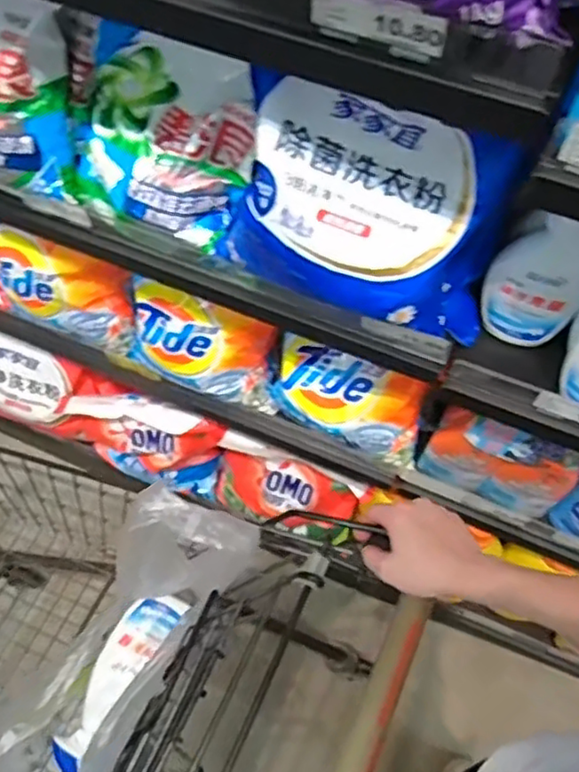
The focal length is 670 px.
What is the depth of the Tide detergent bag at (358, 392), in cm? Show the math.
Endpoints: (272, 381), (418, 434)
Real size ≈ 21.6 cm
Size in the image = √((418 - 272)² + (434 - 381)²) = 155 px
Distance from the camera = focal length × real size / size in the image = 670 × 21.6 / 155 = 93.4 cm
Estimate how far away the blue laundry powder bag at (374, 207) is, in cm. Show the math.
Endpoints: (252, 164), (500, 238)
Real size ≈ 24.5 cm
Size in the image = √((500 - 252)² + (238 - 164)²) = 259 px
Distance from the camera = focal length × real size / size in the image = 670 × 24.5 / 259 = 63.4 cm
